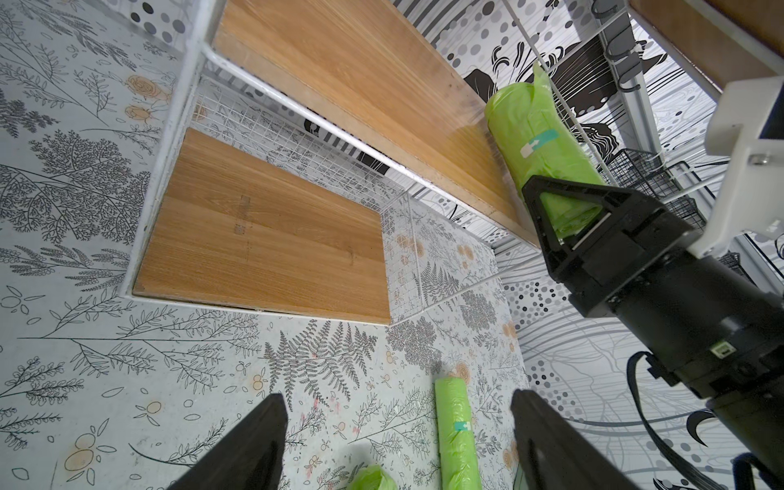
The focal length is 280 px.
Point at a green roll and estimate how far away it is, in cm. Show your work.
Location: (453, 407)
Edge pixels: (438, 435), (473, 432)
Apparent span = √((473 - 438)² + (435 - 432)²) = 35 px
Real span ≈ 4.9 cm
Depth = focal length × real span / apparent span = 280 × 4.9 / 35 = 39.2 cm
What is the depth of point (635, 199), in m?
0.15
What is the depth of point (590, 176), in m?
0.20
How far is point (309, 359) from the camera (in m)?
0.32
